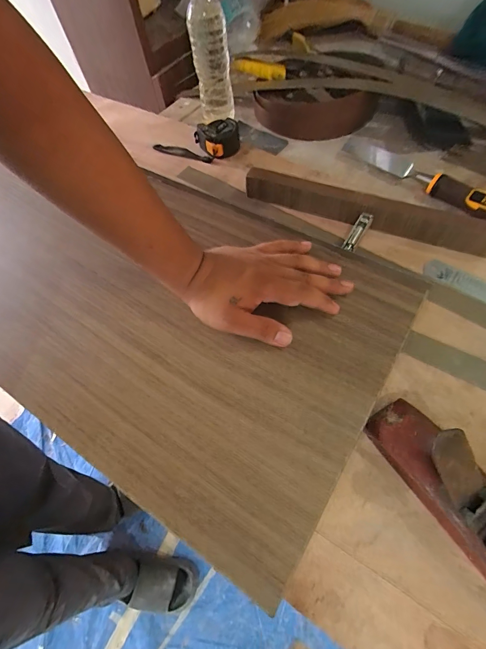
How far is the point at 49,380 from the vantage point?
1.101ft

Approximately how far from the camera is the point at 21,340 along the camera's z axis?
0.363m

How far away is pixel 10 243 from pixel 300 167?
417mm

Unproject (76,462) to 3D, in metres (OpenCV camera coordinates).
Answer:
(-0.531, 0.441, 1.039)

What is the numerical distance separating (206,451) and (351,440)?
0.417 feet

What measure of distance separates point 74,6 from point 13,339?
70.4 cm

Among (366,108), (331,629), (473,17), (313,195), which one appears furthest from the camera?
(473,17)

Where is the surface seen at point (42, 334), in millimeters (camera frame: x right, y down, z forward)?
(-223, 11, 363)

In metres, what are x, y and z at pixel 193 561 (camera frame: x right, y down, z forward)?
(-0.134, 0.648, 0.892)

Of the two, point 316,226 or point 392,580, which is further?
point 316,226

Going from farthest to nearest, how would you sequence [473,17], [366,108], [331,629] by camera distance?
[473,17] → [366,108] → [331,629]

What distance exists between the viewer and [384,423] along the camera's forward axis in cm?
29.0

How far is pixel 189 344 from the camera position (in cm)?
33.9

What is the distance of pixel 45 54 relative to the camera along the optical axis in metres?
0.223

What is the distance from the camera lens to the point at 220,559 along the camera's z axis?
0.255 metres

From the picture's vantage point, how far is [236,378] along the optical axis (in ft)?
1.047

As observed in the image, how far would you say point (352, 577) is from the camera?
262mm

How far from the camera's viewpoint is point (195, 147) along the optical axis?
0.565m

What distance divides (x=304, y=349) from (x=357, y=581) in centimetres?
19.4

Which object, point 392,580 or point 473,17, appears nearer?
point 392,580

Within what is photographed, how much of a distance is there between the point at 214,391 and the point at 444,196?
15.77 inches

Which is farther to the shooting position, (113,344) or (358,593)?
(113,344)

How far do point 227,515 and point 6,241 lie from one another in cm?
42.9
